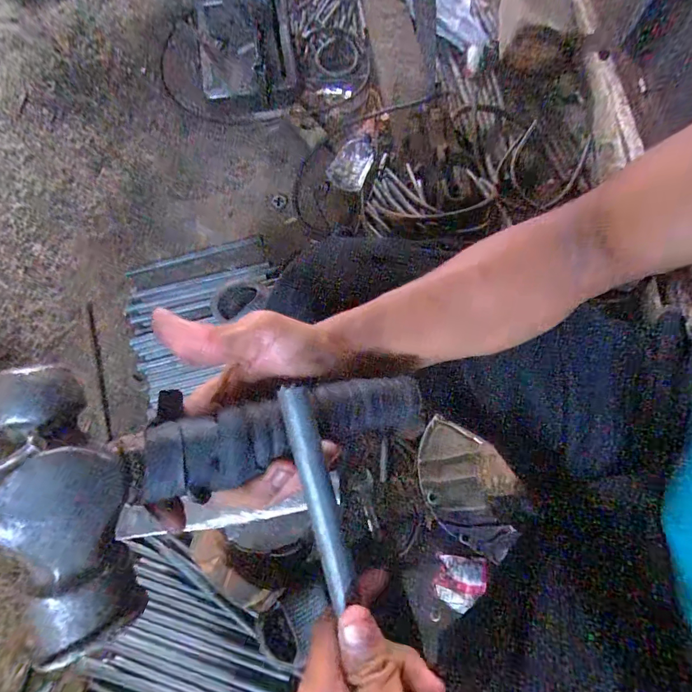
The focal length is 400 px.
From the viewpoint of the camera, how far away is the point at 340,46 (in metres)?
1.21

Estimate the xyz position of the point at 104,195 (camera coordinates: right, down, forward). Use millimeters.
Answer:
(-650, -405, 1079)

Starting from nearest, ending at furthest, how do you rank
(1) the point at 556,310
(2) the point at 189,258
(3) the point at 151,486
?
(3) the point at 151,486 → (1) the point at 556,310 → (2) the point at 189,258

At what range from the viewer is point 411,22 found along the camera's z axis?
1.14 m

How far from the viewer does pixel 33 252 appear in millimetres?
1029

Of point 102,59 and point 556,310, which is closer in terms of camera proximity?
point 556,310

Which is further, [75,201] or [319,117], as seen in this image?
[319,117]

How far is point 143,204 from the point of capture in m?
1.06

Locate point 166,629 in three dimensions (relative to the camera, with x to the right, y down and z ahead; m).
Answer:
(-0.326, 0.514, 0.727)

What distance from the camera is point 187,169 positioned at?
1076 mm

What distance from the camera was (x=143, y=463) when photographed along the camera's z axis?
177mm

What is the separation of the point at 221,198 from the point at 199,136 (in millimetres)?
231

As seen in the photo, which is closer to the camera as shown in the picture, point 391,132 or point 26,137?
point 391,132

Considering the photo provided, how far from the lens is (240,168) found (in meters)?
1.09

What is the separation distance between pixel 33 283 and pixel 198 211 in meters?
0.44

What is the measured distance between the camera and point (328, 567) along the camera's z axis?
7.90 inches

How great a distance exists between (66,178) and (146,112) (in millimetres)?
289

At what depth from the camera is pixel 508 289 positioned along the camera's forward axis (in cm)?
29.6

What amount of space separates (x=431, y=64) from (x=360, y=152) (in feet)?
1.20

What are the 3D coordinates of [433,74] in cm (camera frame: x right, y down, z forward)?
(24.6, -76.9, 113.3)

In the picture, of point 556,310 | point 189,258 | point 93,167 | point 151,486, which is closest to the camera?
point 151,486

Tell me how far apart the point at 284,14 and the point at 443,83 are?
527 millimetres

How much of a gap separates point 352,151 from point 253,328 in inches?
39.11
